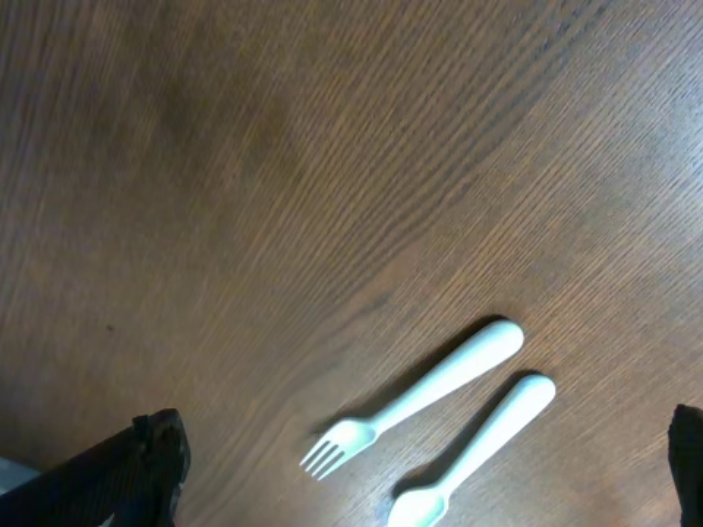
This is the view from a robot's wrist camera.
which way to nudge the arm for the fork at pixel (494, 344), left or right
Right

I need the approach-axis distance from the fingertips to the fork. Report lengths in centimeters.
About 13.5 centimetres

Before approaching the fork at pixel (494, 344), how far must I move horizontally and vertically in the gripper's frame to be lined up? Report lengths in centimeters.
Right 4.0 centimetres; down 7.0 centimetres

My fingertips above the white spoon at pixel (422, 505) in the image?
Yes

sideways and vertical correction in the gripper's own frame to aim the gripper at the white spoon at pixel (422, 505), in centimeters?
Right 0.3 centimetres; down 20.1 centimetres

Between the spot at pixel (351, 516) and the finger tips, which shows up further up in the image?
The finger tips

